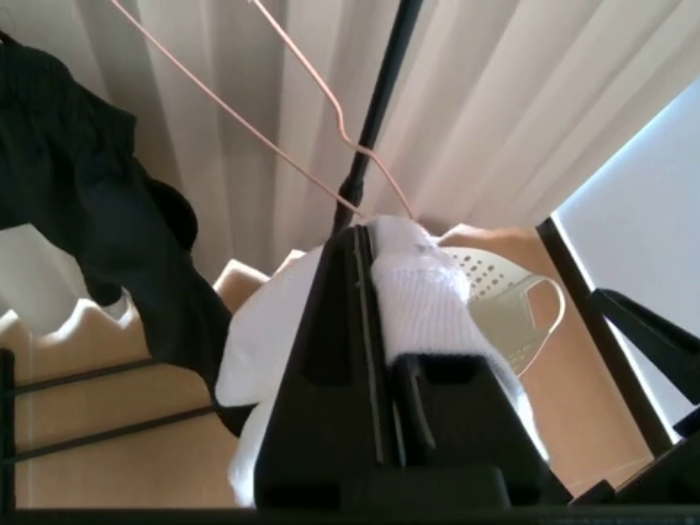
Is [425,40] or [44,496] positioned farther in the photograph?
[44,496]

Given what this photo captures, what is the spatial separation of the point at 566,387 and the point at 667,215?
0.61 m

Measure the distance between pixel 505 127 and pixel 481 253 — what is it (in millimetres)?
335

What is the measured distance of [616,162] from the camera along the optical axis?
54.68 inches

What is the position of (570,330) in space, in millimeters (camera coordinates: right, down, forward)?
(763, 234, 1663)

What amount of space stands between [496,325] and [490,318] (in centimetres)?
2.9

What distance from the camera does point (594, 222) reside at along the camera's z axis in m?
1.51

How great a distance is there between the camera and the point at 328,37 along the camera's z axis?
804 millimetres

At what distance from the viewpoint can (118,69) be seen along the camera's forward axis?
714 millimetres

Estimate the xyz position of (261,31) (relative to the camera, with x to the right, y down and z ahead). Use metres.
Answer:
(-0.135, -0.354, 0.722)

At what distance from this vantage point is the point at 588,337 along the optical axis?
1663mm

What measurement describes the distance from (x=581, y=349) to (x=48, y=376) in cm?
163.7

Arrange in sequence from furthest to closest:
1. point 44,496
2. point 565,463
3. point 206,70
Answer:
point 565,463, point 44,496, point 206,70

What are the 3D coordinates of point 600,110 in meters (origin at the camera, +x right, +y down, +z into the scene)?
(0.603, -0.368, 1.161)

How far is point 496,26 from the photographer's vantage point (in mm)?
861

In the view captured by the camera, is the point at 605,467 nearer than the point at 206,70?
No

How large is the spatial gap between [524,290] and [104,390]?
115.2 centimetres

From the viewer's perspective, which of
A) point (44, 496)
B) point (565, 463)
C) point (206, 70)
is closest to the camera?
point (206, 70)

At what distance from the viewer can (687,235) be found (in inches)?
48.99

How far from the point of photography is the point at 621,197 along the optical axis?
1.40 metres

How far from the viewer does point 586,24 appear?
0.90m

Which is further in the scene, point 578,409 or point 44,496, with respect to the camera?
point 578,409

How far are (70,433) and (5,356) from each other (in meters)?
0.29
